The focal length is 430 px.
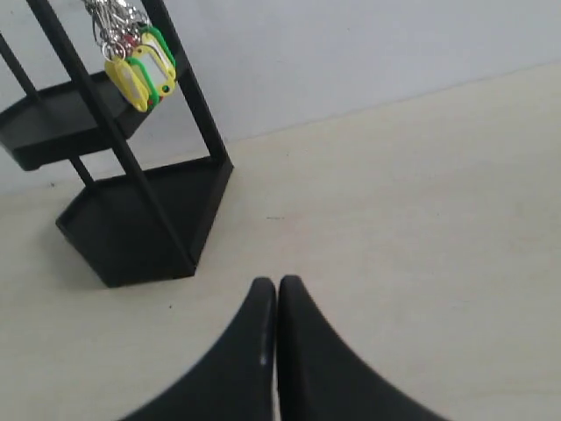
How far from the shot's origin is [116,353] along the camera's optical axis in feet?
1.287

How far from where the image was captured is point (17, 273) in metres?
0.564

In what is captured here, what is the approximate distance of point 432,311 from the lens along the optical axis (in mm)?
330

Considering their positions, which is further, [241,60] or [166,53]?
[241,60]

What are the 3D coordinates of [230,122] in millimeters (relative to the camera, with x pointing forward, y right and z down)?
(686, -78, -112)

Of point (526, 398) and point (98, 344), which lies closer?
point (526, 398)

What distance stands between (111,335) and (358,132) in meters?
0.396

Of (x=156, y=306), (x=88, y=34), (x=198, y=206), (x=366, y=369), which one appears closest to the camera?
(x=366, y=369)

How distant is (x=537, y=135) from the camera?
0.472 m

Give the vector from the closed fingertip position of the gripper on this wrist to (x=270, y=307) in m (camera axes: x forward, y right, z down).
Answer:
(-0.024, -0.001, -0.006)

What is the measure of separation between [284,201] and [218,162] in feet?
0.476

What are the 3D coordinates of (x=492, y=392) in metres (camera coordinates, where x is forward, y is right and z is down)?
(0.269, 0.131, 0.123)

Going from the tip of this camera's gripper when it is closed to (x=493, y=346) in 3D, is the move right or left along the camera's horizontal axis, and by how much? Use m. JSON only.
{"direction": "right", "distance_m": 0.144}

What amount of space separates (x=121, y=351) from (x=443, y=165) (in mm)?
378

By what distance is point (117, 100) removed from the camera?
40.3cm

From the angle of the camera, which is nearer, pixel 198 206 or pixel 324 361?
pixel 324 361

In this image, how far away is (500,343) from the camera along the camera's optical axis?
0.961 feet

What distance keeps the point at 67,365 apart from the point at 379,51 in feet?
1.726

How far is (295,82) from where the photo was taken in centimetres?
63.8

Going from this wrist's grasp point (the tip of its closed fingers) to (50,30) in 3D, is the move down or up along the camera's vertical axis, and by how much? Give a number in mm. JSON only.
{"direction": "up", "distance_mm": 149}

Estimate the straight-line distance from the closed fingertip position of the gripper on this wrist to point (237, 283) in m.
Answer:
0.309

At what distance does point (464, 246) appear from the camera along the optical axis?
374 millimetres

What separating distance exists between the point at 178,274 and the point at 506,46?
512mm

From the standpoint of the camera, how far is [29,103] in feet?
1.782

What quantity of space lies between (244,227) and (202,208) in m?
0.063

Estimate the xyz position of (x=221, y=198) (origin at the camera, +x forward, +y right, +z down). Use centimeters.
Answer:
(56.5, -7.6, 0.8)

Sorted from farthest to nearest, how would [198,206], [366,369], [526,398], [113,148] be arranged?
1. [198,206]
2. [113,148]
3. [526,398]
4. [366,369]
